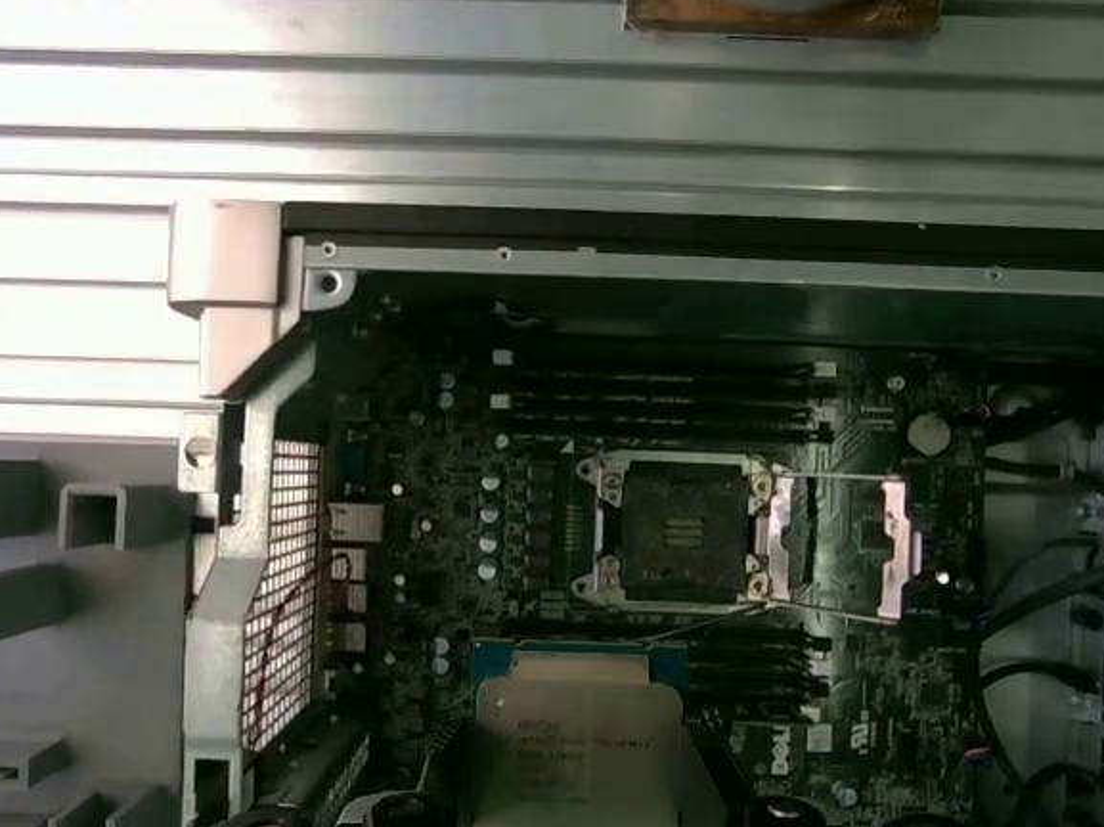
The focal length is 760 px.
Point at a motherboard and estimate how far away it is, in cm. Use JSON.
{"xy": [762, 510], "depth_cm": 35.5}
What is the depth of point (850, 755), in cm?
35.7
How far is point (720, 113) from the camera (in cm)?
38.4
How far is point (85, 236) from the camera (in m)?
0.388
